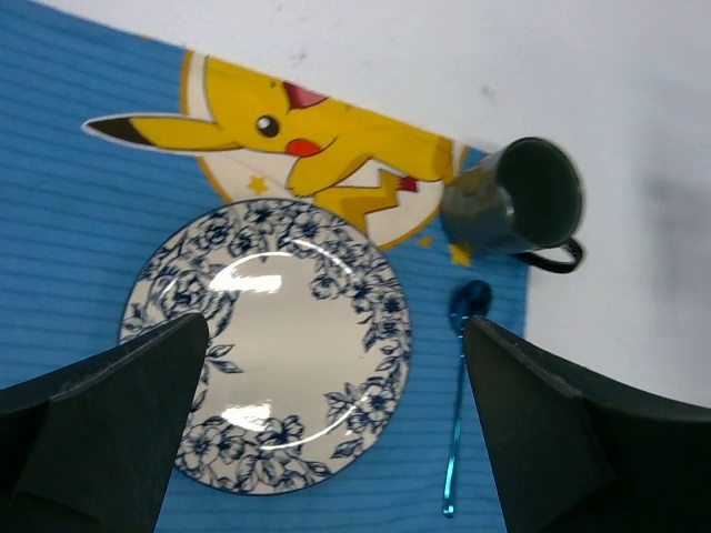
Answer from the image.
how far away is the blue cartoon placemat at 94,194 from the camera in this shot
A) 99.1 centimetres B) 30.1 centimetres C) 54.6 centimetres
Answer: B
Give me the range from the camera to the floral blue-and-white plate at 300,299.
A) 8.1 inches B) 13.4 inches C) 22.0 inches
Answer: B
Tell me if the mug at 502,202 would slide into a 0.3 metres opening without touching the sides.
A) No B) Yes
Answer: B
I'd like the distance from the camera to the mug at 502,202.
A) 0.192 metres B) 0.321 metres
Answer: B
